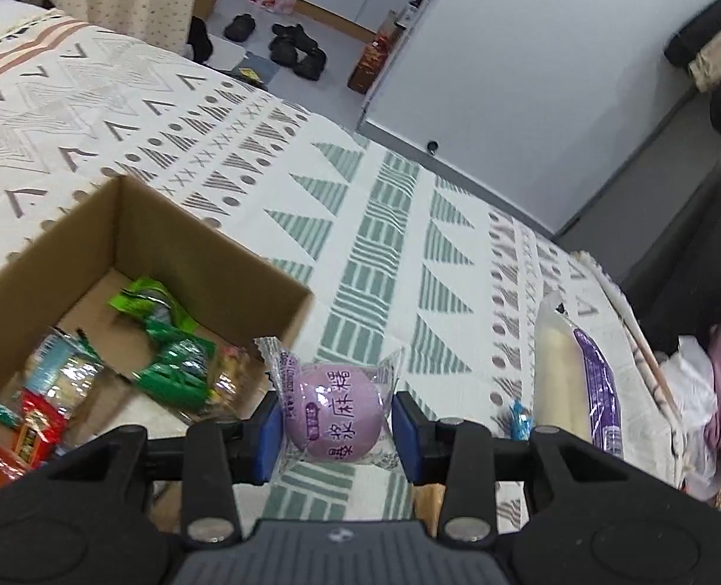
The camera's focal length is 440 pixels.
**Question:** Any patterned cloth-covered bench in view? Yes or no?
**Answer:** Yes

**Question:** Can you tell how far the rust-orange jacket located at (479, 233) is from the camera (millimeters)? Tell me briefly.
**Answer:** The camera can't see the rust-orange jacket from here.

**Question:** Let me know the depth of the spot at pixel (386, 96). (in millimeters) Tell me briefly.
**Answer:** Somewhere near 1467 millimetres.

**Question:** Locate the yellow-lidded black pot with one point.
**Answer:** I don't see any yellow-lidded black pot in this image.

